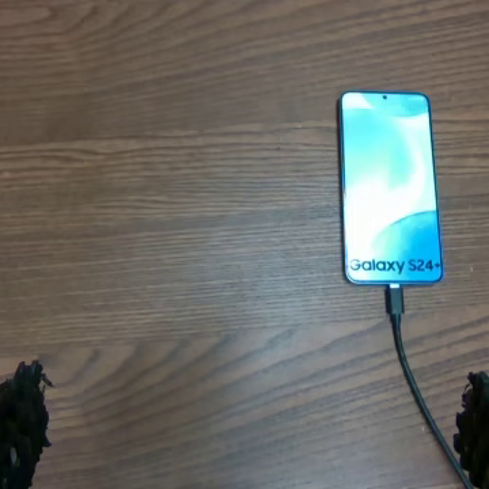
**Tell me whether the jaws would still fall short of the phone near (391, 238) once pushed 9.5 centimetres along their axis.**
Yes

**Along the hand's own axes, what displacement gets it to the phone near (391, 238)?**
Right 10.2 centimetres, then down 7.2 centimetres, then forward 23.6 centimetres

